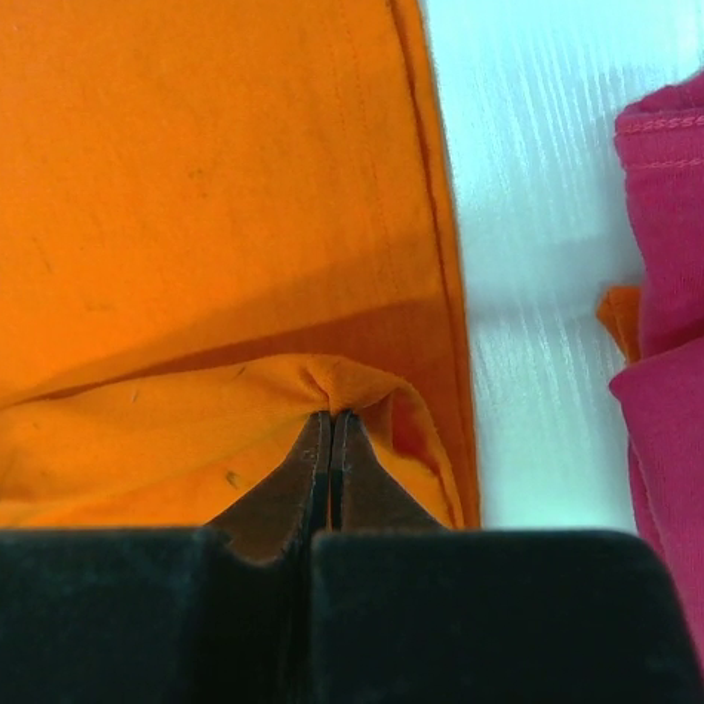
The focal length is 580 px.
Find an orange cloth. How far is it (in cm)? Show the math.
Position in the image: (618, 310)
Opposite edges: (618, 286), (618, 347)
Size in the image = 347 − 286 = 61 px
True size ≈ 1.7 cm
Distance from the camera = focal length × true size ÷ size in the image = 580 × 1.7 ÷ 61 = 16.2 cm
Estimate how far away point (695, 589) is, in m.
0.14
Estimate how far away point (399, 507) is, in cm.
8.8
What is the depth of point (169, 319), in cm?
21.5
